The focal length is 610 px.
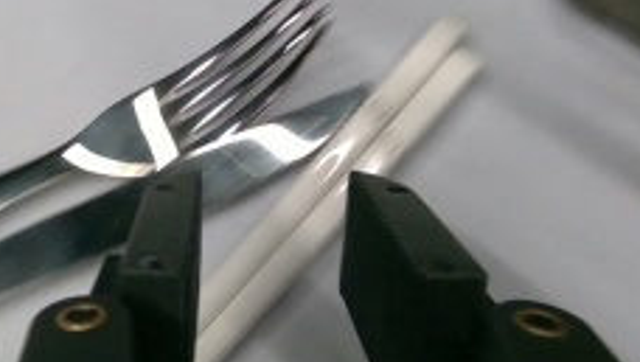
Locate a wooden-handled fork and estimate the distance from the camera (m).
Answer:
(43, 175), 0.135 m

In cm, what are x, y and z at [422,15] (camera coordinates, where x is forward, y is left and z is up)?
(15.8, -2.5, 4.1)

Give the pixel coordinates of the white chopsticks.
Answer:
[321, 206]

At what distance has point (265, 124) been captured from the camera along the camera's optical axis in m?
0.144

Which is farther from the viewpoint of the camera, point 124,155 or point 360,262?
point 124,155

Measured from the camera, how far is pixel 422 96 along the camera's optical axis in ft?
0.488

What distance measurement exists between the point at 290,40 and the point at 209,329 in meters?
0.073

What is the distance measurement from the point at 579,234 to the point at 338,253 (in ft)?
0.162

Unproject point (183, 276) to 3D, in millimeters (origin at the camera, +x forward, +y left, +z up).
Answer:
(70, 16, -11)

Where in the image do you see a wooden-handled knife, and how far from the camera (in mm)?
[82, 239], 127 mm

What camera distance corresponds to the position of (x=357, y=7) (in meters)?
0.159

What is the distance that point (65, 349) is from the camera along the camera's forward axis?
0.059 m

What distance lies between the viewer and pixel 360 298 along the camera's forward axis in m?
0.093

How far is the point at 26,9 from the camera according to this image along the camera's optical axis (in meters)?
0.158

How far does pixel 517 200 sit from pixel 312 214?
43 mm

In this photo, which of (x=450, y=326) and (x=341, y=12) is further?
(x=341, y=12)

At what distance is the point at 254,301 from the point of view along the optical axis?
0.422 feet

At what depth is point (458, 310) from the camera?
7.4 cm

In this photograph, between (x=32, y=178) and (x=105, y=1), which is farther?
(x=105, y=1)

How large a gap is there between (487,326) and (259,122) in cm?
8.5
